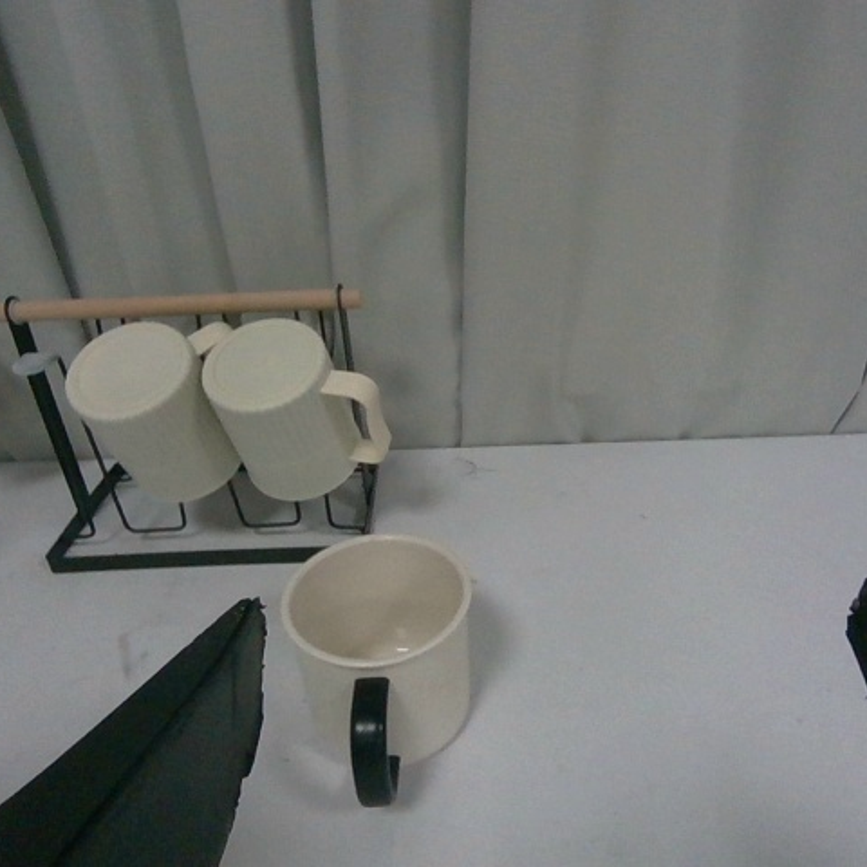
With the gripper as reference, the cup @ (374, 605) sits to the left.
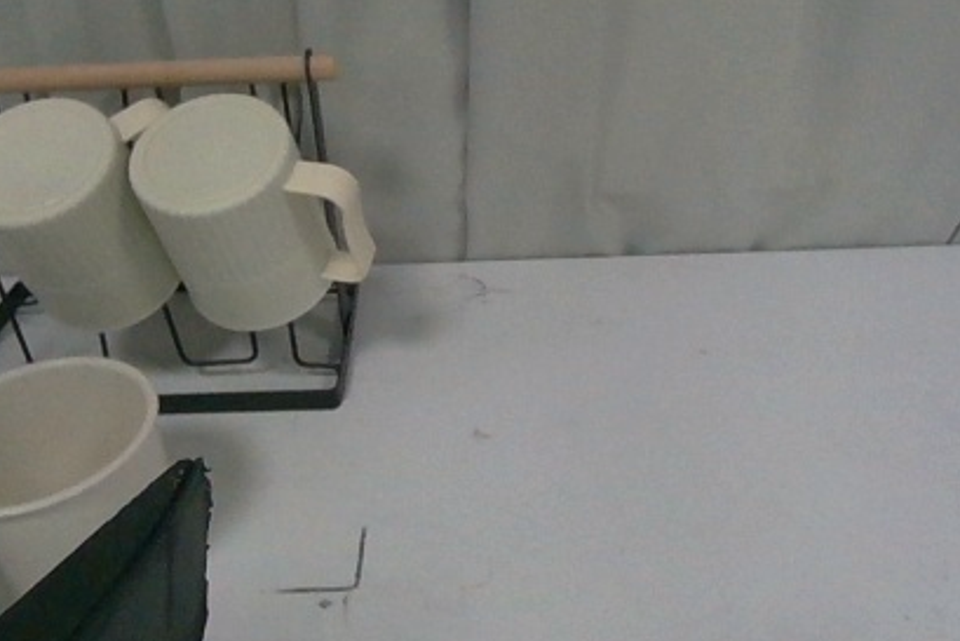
With the gripper as reference, the cup @ (31, 461) sits to the left.
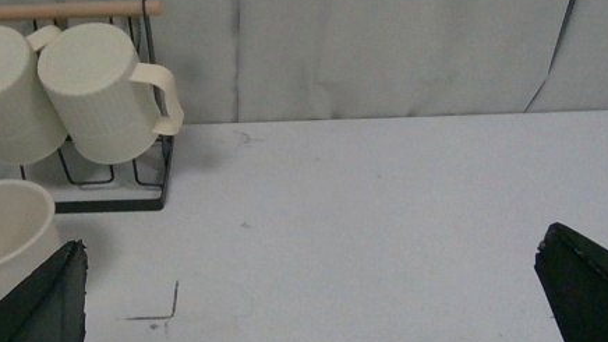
With the gripper as reference, the cup @ (94, 77) sits to the left.
